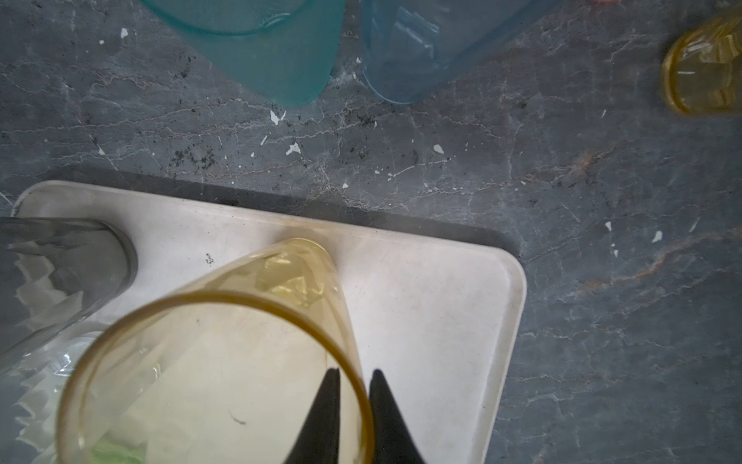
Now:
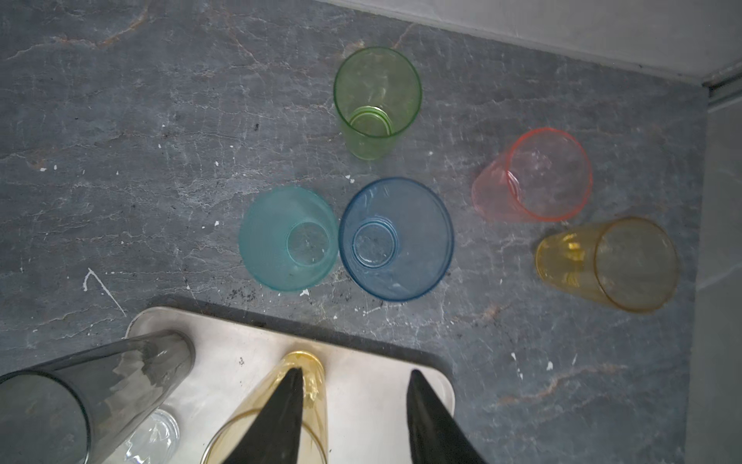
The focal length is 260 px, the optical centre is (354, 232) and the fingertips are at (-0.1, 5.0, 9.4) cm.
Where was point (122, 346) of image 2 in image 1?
out of view
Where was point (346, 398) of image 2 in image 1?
[368, 298]
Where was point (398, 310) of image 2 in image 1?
[442, 168]
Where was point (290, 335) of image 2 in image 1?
[277, 217]
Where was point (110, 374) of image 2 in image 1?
out of view
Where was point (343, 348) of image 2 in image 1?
[360, 229]
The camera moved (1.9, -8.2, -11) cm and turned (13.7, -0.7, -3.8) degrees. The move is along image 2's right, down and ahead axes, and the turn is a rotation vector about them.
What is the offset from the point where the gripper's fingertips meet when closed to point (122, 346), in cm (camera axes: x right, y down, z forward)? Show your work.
Same point in image 1: out of view, so can't triangulate
Depth by eye ≈ 22.2 cm
Right of the camera ≈ -19.8 cm
Down from the camera ≈ 9.2 cm
Offset = (right, down, depth) - fingertips = (-19.8, 9.2, 22.2) - (-0.1, 5.0, 9.4) = (-19.7, 4.2, 12.8) cm
If I closed now, would that point be between the fingertips? no
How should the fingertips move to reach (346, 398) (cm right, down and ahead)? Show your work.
Same point in image 1: (368, 298)
Lens distortion: small, but non-square pixels can throw off triangulation
Depth by eye ≈ 30.5 cm
Right of the camera ≈ -0.9 cm
Down from the camera ≈ 18.3 cm
Offset = (right, down, depth) - fingertips = (-0.9, 18.3, 30.5) - (-0.1, 5.0, 9.4) = (-0.8, 13.3, 21.1) cm
If I closed now, would that point be between the fingertips? no
